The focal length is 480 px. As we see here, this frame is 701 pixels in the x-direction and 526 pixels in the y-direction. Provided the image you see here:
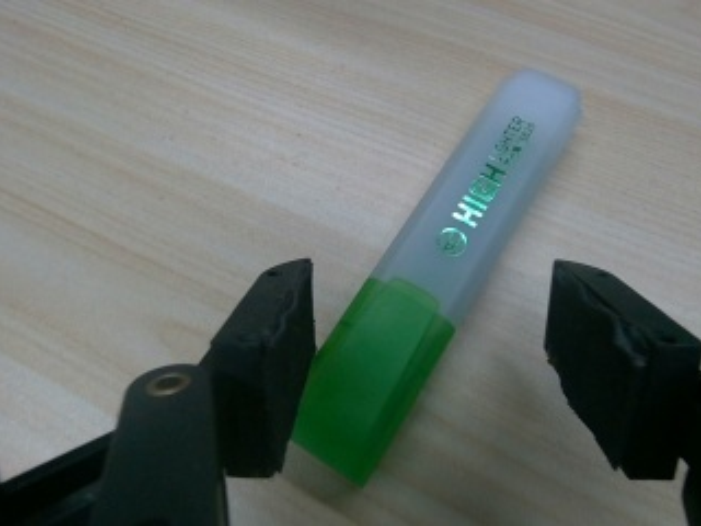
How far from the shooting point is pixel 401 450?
110mm

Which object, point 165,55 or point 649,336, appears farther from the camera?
point 165,55

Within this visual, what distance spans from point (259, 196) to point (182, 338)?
0.145ft

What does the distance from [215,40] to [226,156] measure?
49 mm

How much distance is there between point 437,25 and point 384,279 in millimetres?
101

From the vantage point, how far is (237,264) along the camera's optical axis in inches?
5.17

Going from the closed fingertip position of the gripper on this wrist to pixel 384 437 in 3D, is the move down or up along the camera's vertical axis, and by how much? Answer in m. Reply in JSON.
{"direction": "down", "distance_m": 0.032}

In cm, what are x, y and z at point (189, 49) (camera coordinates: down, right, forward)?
(-7.2, -5.4, 16.5)

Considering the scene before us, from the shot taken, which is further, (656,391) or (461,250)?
(461,250)

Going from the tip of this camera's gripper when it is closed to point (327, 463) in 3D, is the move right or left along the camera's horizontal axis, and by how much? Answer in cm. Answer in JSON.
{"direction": "left", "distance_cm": 2.3}

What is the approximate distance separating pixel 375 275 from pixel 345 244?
17mm

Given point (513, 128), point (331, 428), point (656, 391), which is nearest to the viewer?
point (656, 391)

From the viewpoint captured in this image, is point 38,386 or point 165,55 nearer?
point 38,386

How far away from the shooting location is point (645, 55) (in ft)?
0.50

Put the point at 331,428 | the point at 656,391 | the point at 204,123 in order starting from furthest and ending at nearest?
the point at 204,123 → the point at 331,428 → the point at 656,391

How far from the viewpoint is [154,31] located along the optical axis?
169mm

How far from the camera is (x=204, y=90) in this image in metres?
0.16

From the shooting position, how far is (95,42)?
0.553 ft

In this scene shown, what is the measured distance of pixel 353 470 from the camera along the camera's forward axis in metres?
0.10

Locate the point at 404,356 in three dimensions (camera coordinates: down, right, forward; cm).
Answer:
(2.1, 1.2, 10.8)

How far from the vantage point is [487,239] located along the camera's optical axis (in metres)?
0.12

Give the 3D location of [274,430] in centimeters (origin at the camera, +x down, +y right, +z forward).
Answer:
(2.5, -1.1, 7.1)

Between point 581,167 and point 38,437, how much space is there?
15.9cm

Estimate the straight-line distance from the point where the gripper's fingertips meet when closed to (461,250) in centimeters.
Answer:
1.5

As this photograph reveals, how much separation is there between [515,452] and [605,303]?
51 mm

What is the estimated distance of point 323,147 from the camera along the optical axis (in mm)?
145

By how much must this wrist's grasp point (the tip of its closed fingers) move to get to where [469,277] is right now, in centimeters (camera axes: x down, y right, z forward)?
(-0.3, 1.2, 0.5)
